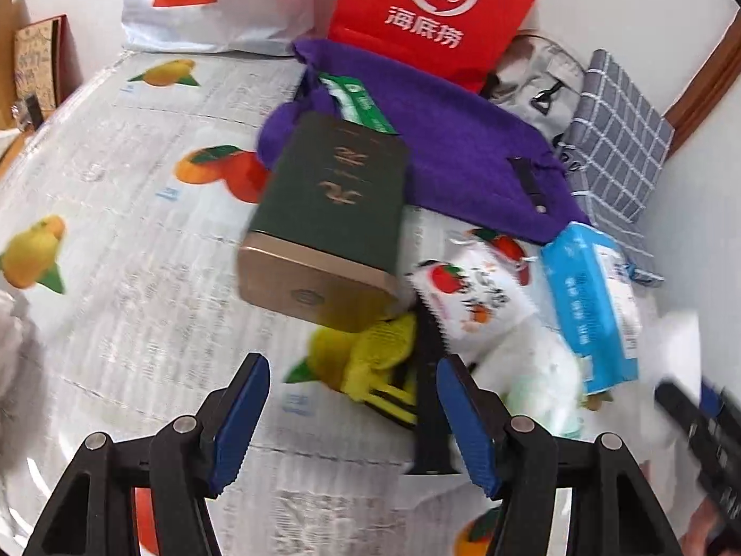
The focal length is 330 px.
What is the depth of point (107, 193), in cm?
19.0
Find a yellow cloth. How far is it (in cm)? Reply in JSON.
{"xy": [364, 353], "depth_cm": 17.7}
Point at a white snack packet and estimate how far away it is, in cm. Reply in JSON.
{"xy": [470, 294], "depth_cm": 18.5}
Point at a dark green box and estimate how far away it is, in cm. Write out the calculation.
Position in the image: (332, 210)
Endpoints: (260, 201), (400, 243)
Size in the image = √((400 - 260)² + (243 - 201)²) = 146 px
True size ≈ 7.4 cm
Depth = focal length × true size / size in the image = 330 × 7.4 / 146 = 16.7 cm
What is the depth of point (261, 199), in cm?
15.8
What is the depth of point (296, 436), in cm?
16.2
